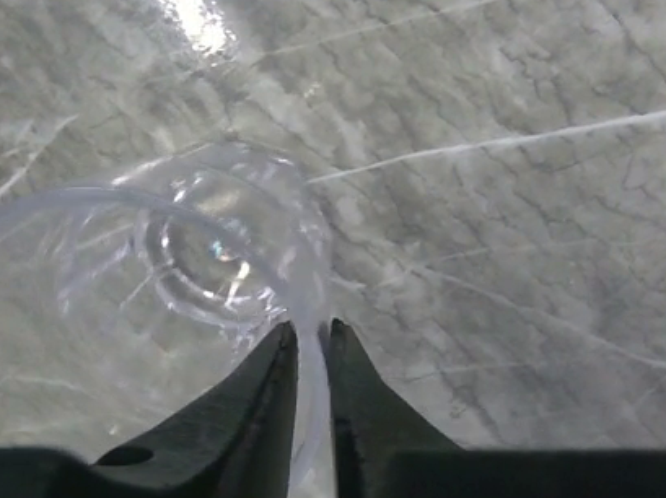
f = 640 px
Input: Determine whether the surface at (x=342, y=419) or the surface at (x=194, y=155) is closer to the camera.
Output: surface at (x=342, y=419)
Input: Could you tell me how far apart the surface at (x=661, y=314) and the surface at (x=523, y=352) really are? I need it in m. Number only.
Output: 0.044
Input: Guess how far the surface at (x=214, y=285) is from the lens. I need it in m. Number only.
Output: 0.221
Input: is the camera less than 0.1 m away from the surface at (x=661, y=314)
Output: Nope.
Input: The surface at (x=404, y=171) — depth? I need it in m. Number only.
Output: 0.198
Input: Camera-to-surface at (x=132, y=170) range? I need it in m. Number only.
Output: 0.211
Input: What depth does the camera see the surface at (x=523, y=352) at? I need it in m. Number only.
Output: 0.212
